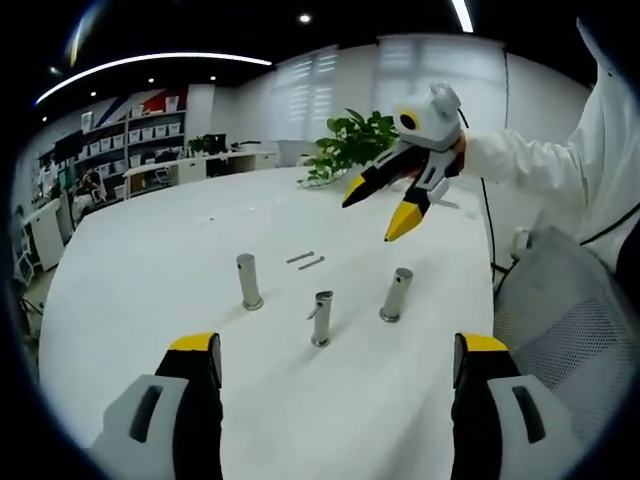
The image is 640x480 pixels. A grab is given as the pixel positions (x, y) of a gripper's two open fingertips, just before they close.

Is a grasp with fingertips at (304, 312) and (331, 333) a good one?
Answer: Yes

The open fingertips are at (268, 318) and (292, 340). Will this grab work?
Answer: No

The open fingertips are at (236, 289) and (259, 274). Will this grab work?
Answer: Yes

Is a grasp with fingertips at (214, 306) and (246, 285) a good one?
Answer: No

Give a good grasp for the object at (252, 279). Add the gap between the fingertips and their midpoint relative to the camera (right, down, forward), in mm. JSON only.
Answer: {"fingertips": [[230, 283], [266, 279]], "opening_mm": 42, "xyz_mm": [-95, 42, 221]}

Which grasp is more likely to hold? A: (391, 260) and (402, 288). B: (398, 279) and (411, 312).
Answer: B

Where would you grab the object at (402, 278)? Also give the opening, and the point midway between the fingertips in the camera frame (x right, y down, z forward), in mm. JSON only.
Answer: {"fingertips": [[370, 285], [423, 303]], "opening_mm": 65, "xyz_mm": [73, 57, 226]}

